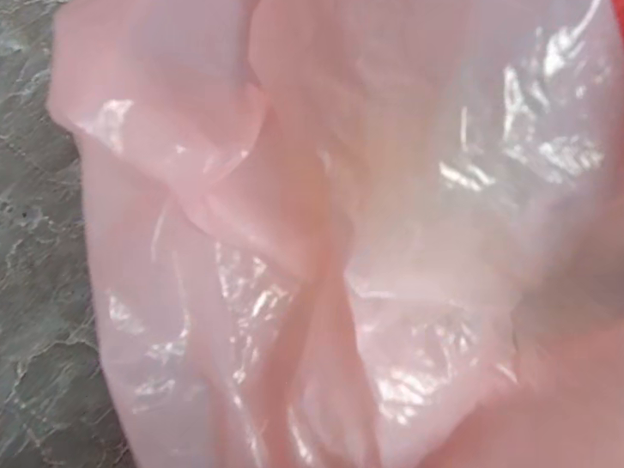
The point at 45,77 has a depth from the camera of 21.3 cm.
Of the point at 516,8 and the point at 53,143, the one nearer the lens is the point at 516,8.
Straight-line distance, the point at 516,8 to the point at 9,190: 18.4 cm.
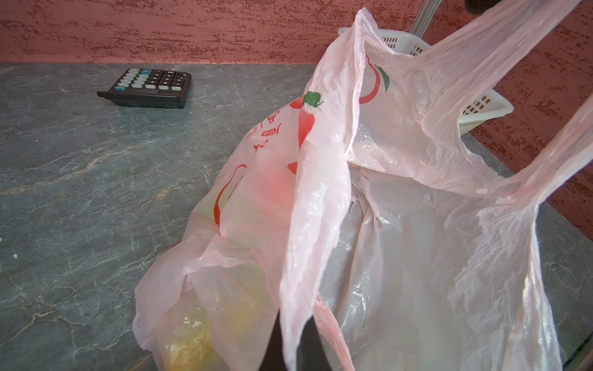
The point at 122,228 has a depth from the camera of 25.8 cm.
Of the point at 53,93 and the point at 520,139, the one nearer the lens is the point at 53,93.
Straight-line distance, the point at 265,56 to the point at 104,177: 46.6 cm.
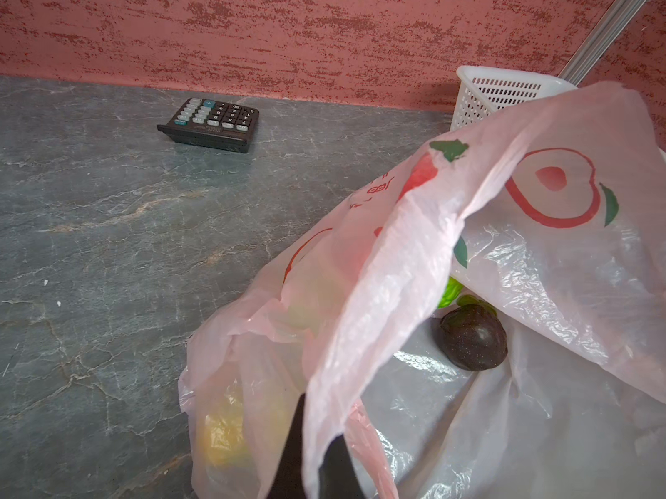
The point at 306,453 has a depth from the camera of 6.8 cm.
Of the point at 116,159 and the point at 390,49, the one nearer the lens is the point at 116,159.
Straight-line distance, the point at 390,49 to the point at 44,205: 59.0 cm.
